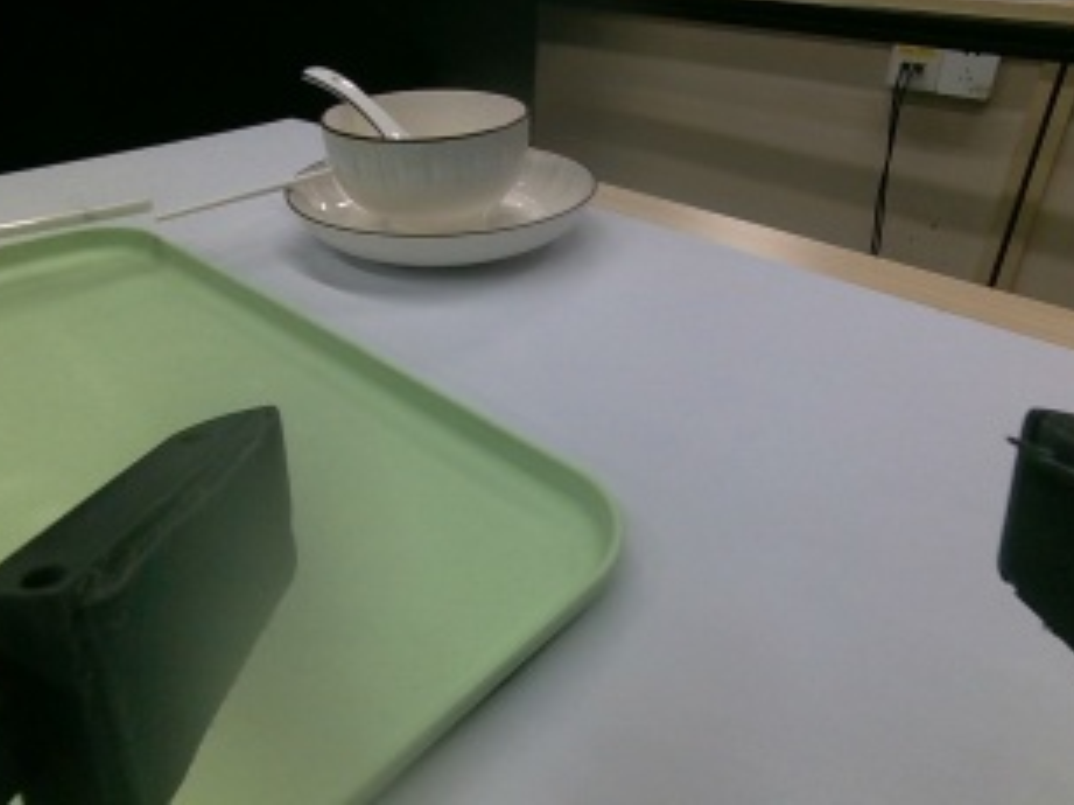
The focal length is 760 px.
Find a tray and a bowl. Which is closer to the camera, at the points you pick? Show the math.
Tray: at (40, 351), depth ≈ 32.5 cm
Bowl: at (435, 180), depth ≈ 39.0 cm
Comparison: 32.5 < 39.0
Answer: tray
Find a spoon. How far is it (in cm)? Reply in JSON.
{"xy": [323, 78], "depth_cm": 44.2}
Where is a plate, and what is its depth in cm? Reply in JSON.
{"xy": [393, 250], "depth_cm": 38.7}
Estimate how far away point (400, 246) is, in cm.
38.6
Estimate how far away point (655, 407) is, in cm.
30.7
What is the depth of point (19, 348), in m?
0.33
